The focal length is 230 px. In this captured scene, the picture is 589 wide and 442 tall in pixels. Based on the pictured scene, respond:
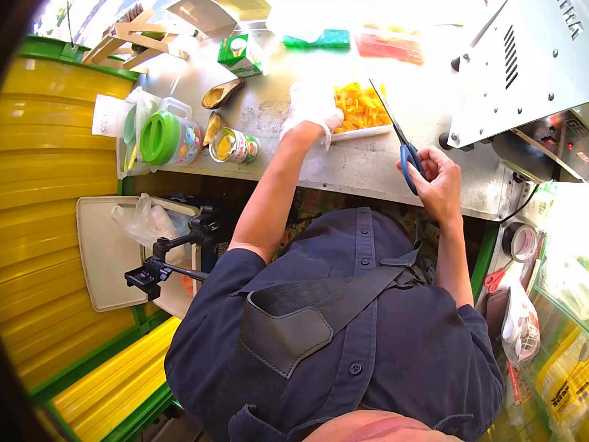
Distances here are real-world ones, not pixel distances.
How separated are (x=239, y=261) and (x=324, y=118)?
0.839 feet

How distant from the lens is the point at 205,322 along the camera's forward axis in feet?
0.744

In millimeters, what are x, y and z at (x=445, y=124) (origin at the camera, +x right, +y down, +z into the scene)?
(330, -216, 389)

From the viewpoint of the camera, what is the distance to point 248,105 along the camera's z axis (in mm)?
522

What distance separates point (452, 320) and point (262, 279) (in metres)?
0.234

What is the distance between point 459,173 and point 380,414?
0.340m

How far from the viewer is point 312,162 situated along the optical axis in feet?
1.636

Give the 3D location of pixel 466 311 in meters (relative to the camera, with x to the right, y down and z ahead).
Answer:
(0.297, 0.166, 0.292)

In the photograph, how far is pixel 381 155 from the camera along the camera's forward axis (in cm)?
44.9

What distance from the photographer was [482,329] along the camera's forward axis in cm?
24.0

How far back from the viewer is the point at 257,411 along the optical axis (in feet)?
0.462

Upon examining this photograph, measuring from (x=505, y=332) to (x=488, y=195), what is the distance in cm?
34.4

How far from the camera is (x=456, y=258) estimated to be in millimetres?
302

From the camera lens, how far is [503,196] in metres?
0.361

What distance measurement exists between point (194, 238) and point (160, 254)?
128mm

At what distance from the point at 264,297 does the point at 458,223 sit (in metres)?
0.308

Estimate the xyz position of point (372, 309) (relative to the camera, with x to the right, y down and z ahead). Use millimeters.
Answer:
(78, 93, 213)

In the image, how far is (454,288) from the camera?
0.309 m
